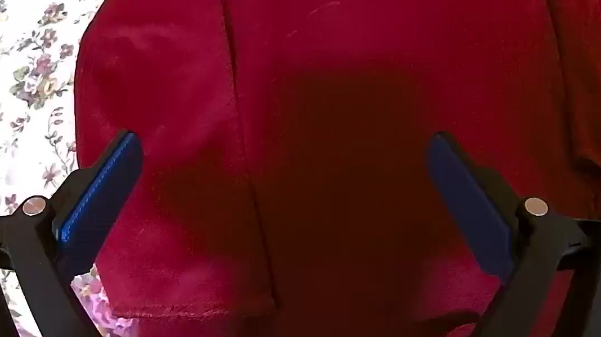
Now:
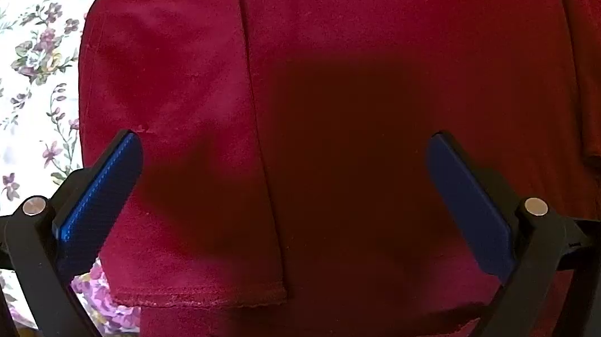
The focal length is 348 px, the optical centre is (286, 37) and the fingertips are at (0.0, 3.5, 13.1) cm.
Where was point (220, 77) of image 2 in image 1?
[208, 99]
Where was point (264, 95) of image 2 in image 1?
[250, 116]
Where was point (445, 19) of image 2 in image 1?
[429, 33]
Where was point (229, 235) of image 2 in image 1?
[219, 250]
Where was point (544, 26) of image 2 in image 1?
[529, 32]
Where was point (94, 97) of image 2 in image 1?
[89, 120]
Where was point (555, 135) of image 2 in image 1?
[544, 140]
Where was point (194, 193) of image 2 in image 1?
[186, 211]
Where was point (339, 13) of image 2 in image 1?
[324, 31]
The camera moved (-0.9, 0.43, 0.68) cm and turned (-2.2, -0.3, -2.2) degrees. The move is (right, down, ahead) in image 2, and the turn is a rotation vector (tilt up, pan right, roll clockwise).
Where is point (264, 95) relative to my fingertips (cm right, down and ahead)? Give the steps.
In image 1: (250, 116)
Lens distortion: small
Corrected for the turn = (250, 116) rotated by (2.2, 0.3, 2.2) degrees = (249, 101)
Disparity in x = 249 − 264 = -15 px
Pixels from centre = 249 − 286 = -37 px
Depth = (focal length × move right − pixels from centre × move ahead) ÷ disparity = (348 × (-0.9) − (-37) × 0.68) ÷ (-15) = (-313.2 − (-25.16)) ÷ (-15) = -288.04 ÷ (-15) = 19.2 cm
Right of the camera = (x − centre x) × depth ÷ focal length = (264 − 286) × 19.2 ÷ 348 = -1.2 cm
Down from the camera = (y − centre y) × depth ÷ focal length = (95 − 37) × 19.2 ÷ 348 = 3.2 cm
From the fingertips = (right, down, depth) − fingertips = (-1.2, 3.2, 19.2) − (0.0, 3.5, 13.1) = (-1.2, -0.3, 6.1) cm
Between the fingers? no
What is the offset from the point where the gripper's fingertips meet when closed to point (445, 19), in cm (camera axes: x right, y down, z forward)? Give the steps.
In image 1: (429, 33)
Lens distortion: too large to triangulate
Estimated depth ≈ 24.8 cm
Right of the camera ≈ 12.3 cm
Down from the camera ≈ -1.4 cm
From the fingertips = (right, down, depth) − fingertips = (12.3, -1.4, 24.8) − (0.0, 3.5, 13.1) = (12.3, -4.9, 11.7) cm
Between the fingers? no
